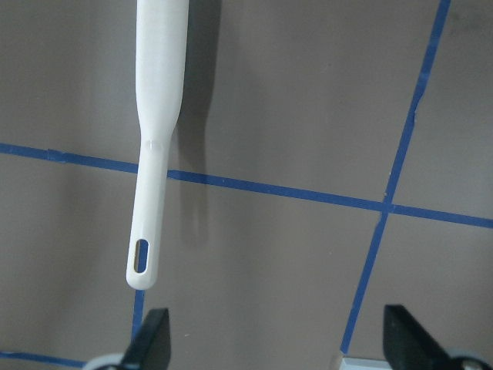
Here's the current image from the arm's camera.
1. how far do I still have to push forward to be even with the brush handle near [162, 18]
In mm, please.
127 mm.
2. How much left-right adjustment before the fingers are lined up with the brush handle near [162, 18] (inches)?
Left by 3.1 in.
